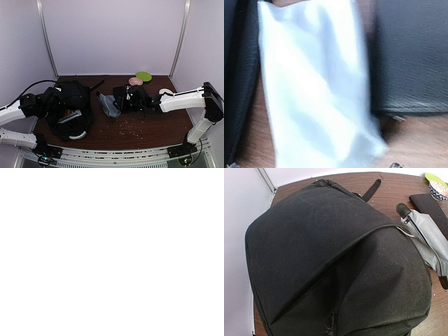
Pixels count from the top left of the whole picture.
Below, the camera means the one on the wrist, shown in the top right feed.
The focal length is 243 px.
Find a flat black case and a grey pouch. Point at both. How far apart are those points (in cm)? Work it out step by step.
Flat black case: pixel (426, 15), depth: about 19.2 cm
Grey pouch: pixel (314, 86), depth: about 19.3 cm
Offset in the image plane: about 11.3 cm
Depth offset = 19.3 - 19.2 = 0.1 cm
Straight-line distance = sqrt(offset in the image plane^2 + depth offset^2) = sqrt(11.3^2 + 0.1^2) = 11.3 cm
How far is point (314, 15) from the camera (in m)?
0.23
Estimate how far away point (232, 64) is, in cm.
35.0
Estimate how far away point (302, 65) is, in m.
0.20
